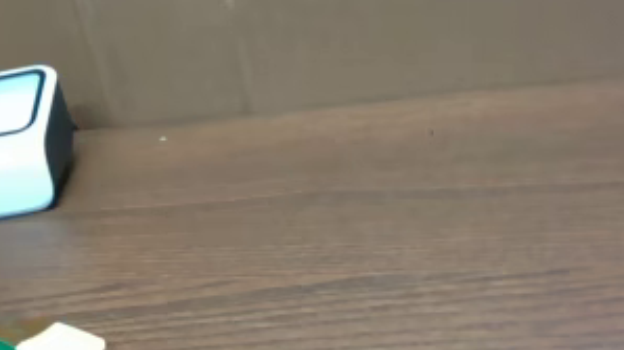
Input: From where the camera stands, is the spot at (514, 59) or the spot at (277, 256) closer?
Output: spot at (277, 256)
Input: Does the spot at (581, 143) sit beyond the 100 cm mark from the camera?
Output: no
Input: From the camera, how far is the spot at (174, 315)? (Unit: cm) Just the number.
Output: 40.9
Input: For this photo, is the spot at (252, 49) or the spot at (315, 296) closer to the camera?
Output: spot at (315, 296)
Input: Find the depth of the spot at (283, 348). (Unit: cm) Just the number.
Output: 37.2
